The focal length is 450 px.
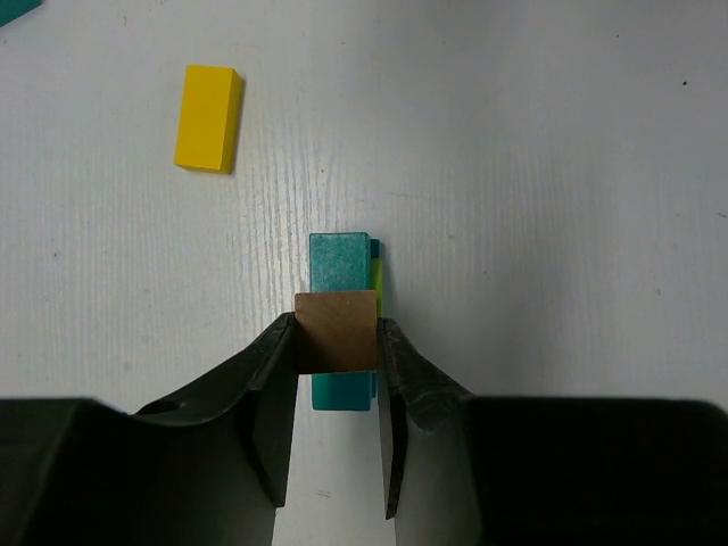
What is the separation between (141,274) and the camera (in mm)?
231

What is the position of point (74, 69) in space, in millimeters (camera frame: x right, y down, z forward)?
(-149, -110, 234)

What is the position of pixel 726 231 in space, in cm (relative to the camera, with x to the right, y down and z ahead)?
(17.5, -2.2, 20.8)

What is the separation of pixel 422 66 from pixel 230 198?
0.382ft

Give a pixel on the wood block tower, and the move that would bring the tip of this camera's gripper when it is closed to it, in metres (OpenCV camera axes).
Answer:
(339, 265), offset (-0.001, -0.022, 0.037)

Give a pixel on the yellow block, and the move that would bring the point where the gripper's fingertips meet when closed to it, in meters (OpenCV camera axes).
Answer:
[207, 120], offset (-0.067, -0.094, 0.068)

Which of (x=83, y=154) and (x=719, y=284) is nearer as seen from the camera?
(x=719, y=284)

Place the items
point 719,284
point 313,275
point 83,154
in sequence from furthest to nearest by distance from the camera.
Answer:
point 83,154, point 719,284, point 313,275

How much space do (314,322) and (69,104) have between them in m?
0.198

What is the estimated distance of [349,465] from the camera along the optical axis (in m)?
0.224

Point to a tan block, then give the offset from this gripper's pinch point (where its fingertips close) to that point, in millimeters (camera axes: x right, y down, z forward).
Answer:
[336,324], offset (-1, -2, -11)

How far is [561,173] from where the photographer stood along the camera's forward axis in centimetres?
21.4

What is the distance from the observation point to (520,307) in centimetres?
21.6

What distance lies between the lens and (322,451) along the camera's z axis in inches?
8.84

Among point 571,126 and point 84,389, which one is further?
point 84,389

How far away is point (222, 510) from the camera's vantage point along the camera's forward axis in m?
0.069

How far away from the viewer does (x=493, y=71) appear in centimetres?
21.7

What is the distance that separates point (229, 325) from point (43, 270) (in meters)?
0.106

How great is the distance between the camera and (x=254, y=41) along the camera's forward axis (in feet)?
0.742

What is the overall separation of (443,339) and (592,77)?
5.72 inches
